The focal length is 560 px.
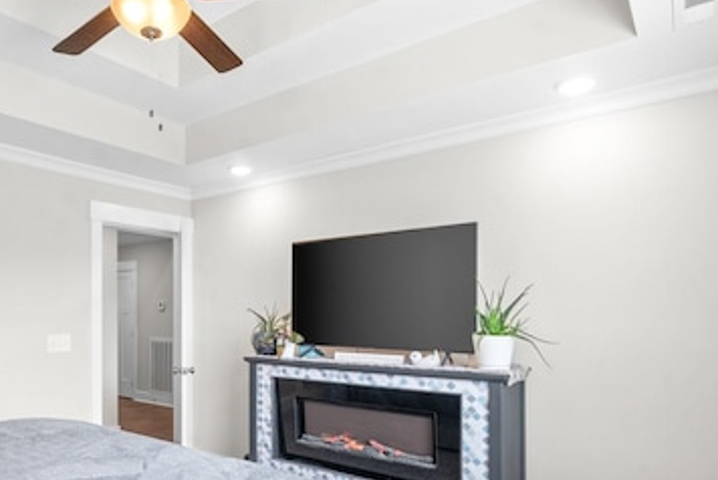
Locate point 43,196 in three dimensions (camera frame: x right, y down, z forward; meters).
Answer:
(-2.05, -0.29, 3.38)

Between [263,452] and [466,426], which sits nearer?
[466,426]

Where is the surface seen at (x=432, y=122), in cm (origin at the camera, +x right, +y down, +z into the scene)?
(36, -61, 319)

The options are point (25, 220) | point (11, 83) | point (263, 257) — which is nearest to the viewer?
point (11, 83)

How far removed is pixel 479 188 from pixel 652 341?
1.14 m

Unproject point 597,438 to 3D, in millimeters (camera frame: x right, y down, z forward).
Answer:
(1144, 991, 2863)

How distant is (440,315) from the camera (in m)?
3.14

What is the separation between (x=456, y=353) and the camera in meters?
3.12

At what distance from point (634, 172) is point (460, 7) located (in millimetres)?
1145

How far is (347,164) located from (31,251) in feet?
6.92

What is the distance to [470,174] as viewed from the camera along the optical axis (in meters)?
3.33

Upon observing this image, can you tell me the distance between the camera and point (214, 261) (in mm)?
4265

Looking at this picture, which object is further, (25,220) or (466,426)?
(25,220)

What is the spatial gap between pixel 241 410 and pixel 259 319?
28.7 inches

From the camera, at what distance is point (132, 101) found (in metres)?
3.24

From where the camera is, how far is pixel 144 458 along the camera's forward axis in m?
1.78

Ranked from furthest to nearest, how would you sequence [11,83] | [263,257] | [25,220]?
1. [263,257]
2. [25,220]
3. [11,83]

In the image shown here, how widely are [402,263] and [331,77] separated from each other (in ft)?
3.59

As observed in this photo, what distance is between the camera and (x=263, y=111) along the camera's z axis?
3351mm

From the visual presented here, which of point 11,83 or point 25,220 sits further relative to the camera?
point 25,220

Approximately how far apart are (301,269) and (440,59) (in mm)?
1530

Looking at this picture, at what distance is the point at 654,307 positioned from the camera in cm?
283

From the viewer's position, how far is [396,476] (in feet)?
9.72
